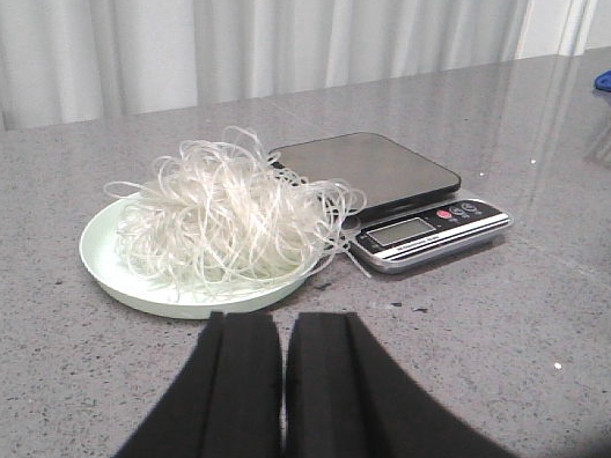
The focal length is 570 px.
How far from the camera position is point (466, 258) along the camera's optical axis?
0.46 meters

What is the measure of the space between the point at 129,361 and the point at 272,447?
28.7 cm

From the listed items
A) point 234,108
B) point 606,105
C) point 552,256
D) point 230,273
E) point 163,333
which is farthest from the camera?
point 606,105

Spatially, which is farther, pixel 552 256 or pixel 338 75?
pixel 338 75

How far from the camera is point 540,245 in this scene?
1.593ft

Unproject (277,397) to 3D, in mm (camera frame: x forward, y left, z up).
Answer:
(88, 4, -26)

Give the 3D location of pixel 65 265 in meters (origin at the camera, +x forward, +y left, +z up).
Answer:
(0.426, 0.182, -0.028)

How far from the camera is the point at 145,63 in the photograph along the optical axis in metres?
0.75

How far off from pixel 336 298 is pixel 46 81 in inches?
19.53

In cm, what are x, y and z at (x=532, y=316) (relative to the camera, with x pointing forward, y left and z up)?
(39.9, -15.6, -6.0)

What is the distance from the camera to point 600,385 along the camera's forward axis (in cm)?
34.4

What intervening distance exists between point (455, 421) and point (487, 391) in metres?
0.28

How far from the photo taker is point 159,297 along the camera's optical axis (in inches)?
15.21

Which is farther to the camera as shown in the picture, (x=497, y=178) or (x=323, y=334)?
(x=497, y=178)

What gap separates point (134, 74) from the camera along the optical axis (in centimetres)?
75.0

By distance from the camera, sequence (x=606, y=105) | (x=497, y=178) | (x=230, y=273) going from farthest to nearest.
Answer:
(x=606, y=105) → (x=497, y=178) → (x=230, y=273)

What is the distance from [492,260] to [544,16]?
804 mm

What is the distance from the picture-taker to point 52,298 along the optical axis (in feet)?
1.28

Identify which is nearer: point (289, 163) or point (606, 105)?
point (289, 163)

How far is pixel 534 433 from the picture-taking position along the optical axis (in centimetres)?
31.0

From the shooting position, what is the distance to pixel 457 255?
465mm

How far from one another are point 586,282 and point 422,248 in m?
0.12

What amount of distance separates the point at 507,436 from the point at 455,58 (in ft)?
2.74
